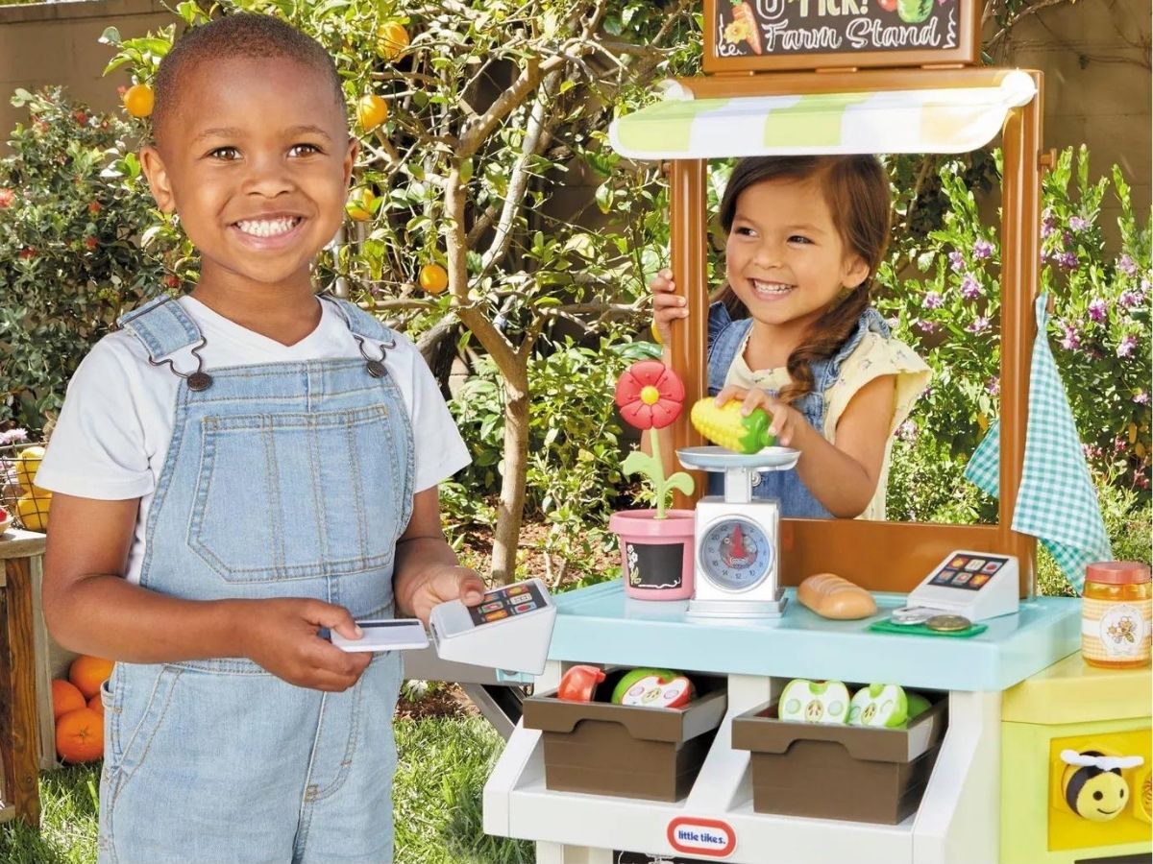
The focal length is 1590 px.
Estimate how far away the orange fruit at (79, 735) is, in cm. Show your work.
Opposite edges: (80, 708), (80, 764)
Physical size ~ 14.8 cm
Apparent size = 764 - 708 = 56 px
Distance from the camera = focal length * physical size / apparent size = 1590 * 14.8 / 56 = 420.2 cm
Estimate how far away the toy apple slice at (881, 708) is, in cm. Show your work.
Opposite edges: (849, 705), (908, 705)
Physical size ~ 7.0 cm
Apparent size = 908 - 849 = 59 px
Distance from the camera = focal length * physical size / apparent size = 1590 * 7.0 / 59 = 188.6 cm
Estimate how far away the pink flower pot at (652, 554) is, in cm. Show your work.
Opposite edges: (651, 509), (651, 600)
Physical size ~ 12.7 cm
Apparent size = 600 - 509 = 91 px
Distance from the camera = focal length * physical size / apparent size = 1590 * 12.7 / 91 = 221.9 cm
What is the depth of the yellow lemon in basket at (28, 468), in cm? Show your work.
Opposite edges: (38, 445), (24, 491)
Physical size ~ 12.5 cm
Apparent size = sqrt((38 - 24)**2 + (491 - 445)**2) = 48 px
Distance from the camera = focal length * physical size / apparent size = 1590 * 12.5 / 48 = 414.1 cm
